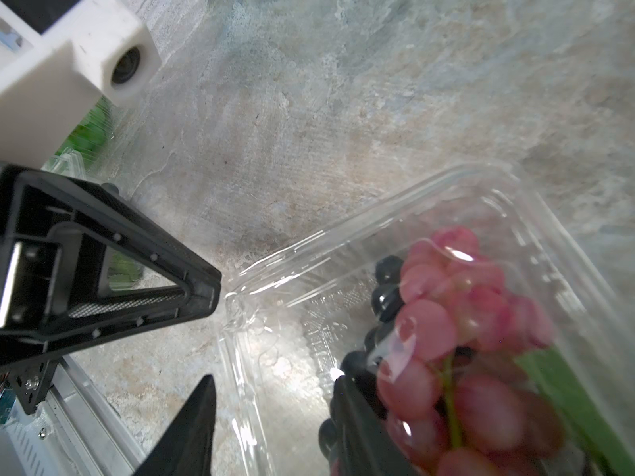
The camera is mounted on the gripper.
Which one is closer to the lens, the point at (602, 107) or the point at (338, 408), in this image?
point at (338, 408)

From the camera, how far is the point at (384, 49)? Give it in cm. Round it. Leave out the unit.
20

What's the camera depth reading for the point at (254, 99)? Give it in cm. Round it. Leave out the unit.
23

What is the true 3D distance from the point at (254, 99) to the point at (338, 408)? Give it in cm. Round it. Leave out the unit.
23

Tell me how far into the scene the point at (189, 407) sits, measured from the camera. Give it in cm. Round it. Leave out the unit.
7

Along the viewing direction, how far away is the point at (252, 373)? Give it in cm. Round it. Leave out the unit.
20

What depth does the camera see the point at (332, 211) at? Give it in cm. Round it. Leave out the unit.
19

